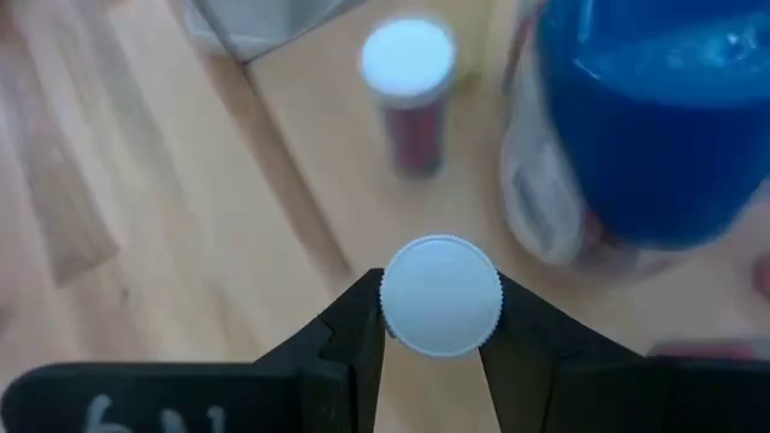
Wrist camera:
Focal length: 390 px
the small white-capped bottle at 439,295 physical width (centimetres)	2.5
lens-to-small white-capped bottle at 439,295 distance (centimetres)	8.0
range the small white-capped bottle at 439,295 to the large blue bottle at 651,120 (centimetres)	5.0
